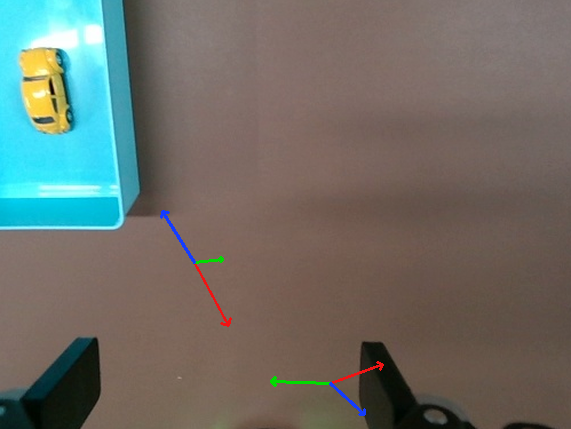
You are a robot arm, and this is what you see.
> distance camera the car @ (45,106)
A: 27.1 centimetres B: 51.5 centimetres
B
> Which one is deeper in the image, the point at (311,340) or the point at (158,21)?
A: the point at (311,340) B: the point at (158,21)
A
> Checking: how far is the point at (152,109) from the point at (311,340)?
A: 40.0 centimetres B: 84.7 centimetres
A
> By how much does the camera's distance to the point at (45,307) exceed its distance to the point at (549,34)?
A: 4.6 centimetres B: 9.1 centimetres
B
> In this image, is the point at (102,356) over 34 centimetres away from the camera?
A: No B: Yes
B
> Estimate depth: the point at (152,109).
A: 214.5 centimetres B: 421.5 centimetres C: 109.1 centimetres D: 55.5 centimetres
D
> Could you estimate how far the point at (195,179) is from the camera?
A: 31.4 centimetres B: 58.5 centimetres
B
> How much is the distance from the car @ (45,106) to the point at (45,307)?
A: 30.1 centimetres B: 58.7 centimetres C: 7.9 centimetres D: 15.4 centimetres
A
